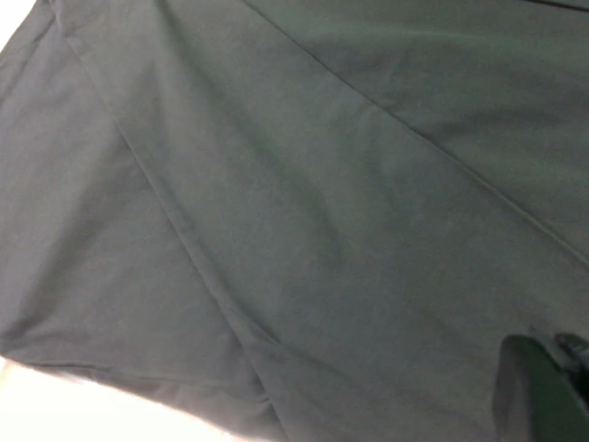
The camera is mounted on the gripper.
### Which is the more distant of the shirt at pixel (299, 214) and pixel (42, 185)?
pixel (42, 185)

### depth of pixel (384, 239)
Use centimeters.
36.0 centimetres

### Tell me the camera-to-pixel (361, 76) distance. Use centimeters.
41.2 centimetres

